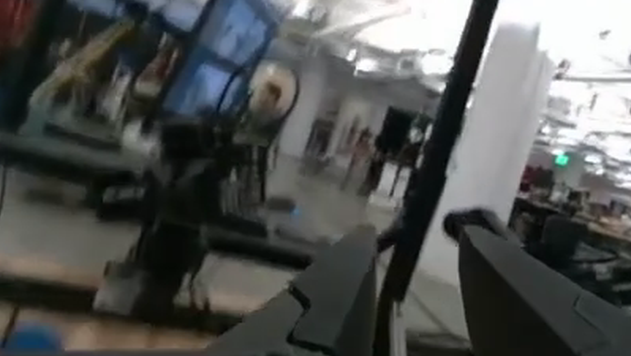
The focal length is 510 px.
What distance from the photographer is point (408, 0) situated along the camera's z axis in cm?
494.6

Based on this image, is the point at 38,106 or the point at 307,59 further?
the point at 307,59

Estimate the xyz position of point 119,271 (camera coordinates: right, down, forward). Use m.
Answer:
(-0.294, 0.141, 0.819)

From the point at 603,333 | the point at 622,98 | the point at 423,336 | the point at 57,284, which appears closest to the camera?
the point at 603,333

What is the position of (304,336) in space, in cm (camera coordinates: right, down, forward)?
(-0.1, 1.9, 6.3)

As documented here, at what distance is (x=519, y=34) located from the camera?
4.00m

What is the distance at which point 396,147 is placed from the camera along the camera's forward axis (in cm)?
496.0

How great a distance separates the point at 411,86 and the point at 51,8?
14.239 feet

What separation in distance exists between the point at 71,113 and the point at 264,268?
0.56m

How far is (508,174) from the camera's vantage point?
4128 millimetres

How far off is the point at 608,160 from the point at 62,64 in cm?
494.2

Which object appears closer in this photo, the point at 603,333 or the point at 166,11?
the point at 603,333

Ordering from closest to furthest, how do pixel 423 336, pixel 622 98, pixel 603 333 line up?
pixel 603 333
pixel 423 336
pixel 622 98

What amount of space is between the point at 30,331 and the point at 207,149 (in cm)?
29.7

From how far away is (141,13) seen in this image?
123.4 centimetres

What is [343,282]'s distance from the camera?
7.8 cm

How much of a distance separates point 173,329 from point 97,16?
28.26 inches

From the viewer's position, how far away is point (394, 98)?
5054 millimetres

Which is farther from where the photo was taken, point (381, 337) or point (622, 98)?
point (622, 98)

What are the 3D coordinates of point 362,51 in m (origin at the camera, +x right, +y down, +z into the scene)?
(0.480, -1.259, 5.027)

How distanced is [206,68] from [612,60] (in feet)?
14.96

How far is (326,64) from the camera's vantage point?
501.4cm

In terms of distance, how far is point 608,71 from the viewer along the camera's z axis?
4.52 meters
